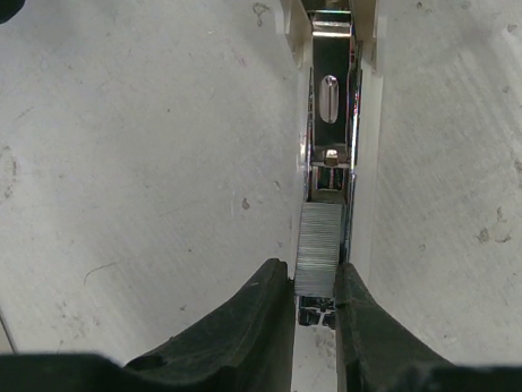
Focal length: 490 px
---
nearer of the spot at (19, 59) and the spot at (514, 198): spot at (514, 198)
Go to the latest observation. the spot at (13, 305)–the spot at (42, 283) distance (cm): 1.7
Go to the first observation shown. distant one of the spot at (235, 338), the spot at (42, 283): spot at (42, 283)
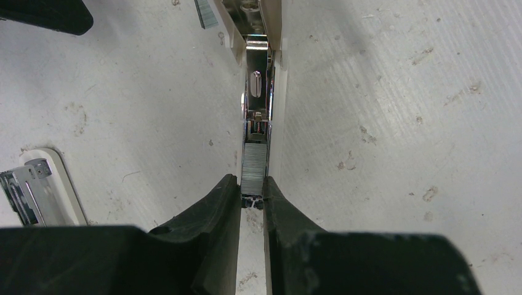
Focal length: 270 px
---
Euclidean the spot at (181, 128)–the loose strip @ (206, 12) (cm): 7.8
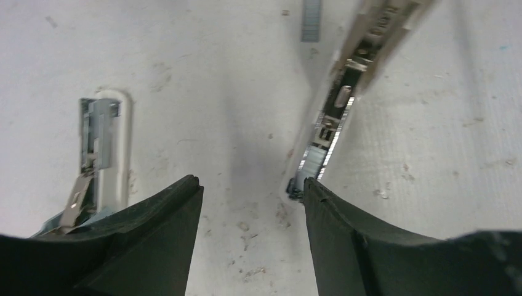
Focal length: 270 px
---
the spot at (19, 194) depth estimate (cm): 24.5
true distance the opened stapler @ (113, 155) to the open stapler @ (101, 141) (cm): 1.8
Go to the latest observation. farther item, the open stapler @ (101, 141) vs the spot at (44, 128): spot at (44, 128)
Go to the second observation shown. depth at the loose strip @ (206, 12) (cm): 16.9
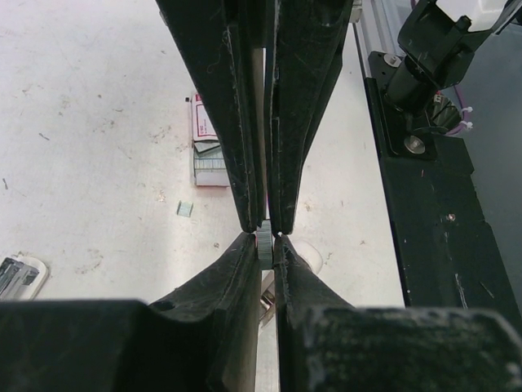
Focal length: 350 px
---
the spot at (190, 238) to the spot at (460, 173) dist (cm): 35.9
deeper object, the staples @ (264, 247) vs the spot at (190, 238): spot at (190, 238)
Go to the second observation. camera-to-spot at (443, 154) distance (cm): 17.2
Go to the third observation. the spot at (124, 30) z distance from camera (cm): 22.1
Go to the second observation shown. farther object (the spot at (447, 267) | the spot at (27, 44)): spot at (27, 44)
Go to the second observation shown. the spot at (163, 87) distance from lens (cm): 18.4
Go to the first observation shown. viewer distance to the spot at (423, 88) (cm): 17.1
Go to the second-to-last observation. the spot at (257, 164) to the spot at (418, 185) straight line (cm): 12.2
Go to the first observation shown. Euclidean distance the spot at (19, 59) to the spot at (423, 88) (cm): 15.5
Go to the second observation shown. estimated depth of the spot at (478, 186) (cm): 17.4
